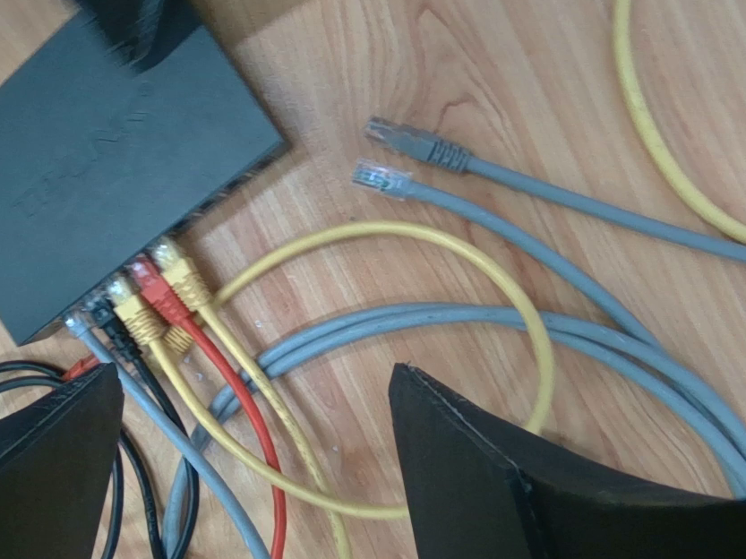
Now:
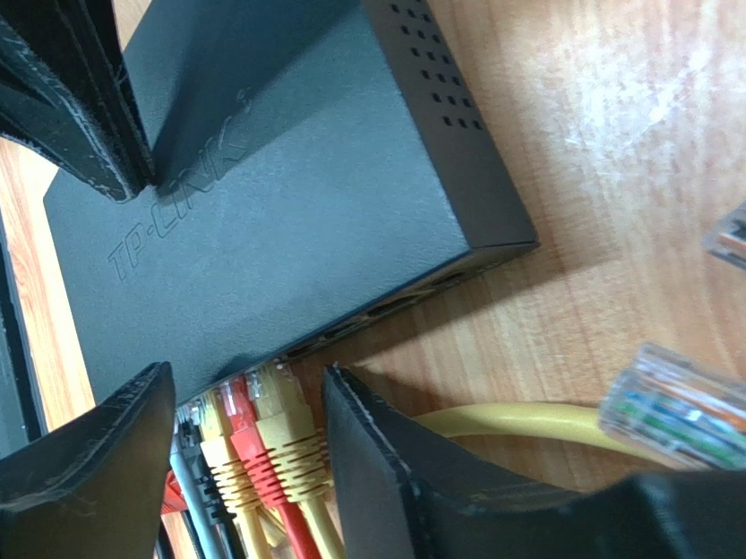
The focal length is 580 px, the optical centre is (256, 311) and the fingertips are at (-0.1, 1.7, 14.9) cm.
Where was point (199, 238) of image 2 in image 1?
[113, 169]
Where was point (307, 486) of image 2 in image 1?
[202, 298]
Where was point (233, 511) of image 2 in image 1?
[145, 342]
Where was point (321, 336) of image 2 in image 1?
[198, 210]
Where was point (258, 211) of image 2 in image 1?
[162, 144]
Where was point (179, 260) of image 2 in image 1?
[95, 186]
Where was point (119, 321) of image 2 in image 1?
[28, 244]
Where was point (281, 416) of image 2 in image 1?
[180, 261]
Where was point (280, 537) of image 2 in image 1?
[188, 340]
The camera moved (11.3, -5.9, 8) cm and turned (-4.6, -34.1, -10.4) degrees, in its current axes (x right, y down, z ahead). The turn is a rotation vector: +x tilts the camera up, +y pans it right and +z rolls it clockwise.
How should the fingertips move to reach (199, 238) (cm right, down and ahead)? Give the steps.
Match in image 1: (113, 169)
Lens distortion: small
Corrected for the turn = (113, 169) rotated by (4.6, 34.1, 10.4) degrees = (505, 117)
Shift in x = 505 - 199 = 306 px
Pixels from centre = 505 - 256 = 249 px
Depth = (focal length * move right - pixels from centre * move ahead) / shift = (580 * 11.3 - 249 * 8) / 306 = (6554 - 1992) / 306 = 4562 / 306 = 14.9 cm
Right of the camera = (x - centre x) * depth / focal length = (199 - 256) * 14.9 / 580 = -1.5 cm
Down from the camera = (y - centre y) * depth / focal length = (238 - 311) * 14.9 / 580 = -1.9 cm
Offset = (right, down, depth) - fingertips = (-1.5, -1.9, 14.9) - (-0.1, 1.7, 14.9) = (-1.4, -3.6, 0.0) cm
If I closed now, would that point be between the fingertips? no
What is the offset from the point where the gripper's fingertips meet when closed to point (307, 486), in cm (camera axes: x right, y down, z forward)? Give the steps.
Match in image 1: (202, 298)
Lens distortion: small
Corrected for the turn = (202, 298) rotated by (4.6, 34.1, 10.4) degrees = (582, 269)
Shift in x = 582 - 307 = 275 px
Pixels from centre = 582 - 256 = 326 px
Depth = (focal length * move right - pixels from centre * move ahead) / shift = (580 * 11.3 - 326 * 8) / 275 = (6554 - 2608) / 275 = 3946 / 275 = 14.3 cm
Right of the camera = (x - centre x) * depth / focal length = (307 - 256) * 14.3 / 580 = 1.3 cm
Down from the camera = (y - centre y) * depth / focal length = (486 - 311) * 14.3 / 580 = 4.3 cm
Offset = (right, down, depth) - fingertips = (1.3, 4.3, 14.3) - (-0.1, 1.7, 14.9) = (1.4, 2.6, -0.6) cm
If I closed now, would that point be between the fingertips? maybe
